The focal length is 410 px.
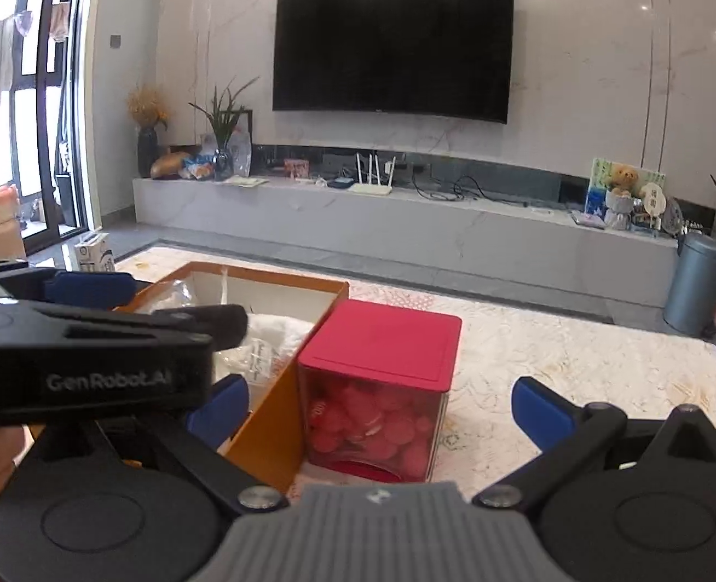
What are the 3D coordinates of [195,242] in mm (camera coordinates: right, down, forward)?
(-906, -265, 2140)

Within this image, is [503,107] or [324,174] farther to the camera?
[324,174]

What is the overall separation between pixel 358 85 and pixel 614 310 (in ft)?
5.14

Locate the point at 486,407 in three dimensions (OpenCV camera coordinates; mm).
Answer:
(146, 135, 439)

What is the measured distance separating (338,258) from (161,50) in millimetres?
1936

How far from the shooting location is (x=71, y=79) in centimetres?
192.0

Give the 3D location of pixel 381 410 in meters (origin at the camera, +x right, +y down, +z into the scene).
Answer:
(0.018, 0.093, 0.307)

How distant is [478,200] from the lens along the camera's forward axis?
1.82 meters

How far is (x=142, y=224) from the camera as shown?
8.055ft

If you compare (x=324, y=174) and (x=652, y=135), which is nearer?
(x=652, y=135)

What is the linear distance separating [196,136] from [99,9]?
1188 mm

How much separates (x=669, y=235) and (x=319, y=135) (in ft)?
6.09

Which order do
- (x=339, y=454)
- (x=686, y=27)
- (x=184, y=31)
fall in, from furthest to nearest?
(x=184, y=31), (x=686, y=27), (x=339, y=454)

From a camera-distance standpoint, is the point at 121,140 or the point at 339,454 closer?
the point at 339,454

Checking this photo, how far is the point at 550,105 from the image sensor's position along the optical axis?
160.3cm

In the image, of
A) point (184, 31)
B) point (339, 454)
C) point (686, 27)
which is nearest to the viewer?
point (339, 454)

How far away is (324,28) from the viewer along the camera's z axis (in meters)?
1.72

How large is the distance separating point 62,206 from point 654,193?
365.2 cm

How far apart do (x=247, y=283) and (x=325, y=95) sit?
1700mm

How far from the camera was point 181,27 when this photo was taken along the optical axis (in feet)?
6.79

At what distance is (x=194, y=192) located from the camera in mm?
2199

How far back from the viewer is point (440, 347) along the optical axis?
0.33 meters

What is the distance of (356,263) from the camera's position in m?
1.91
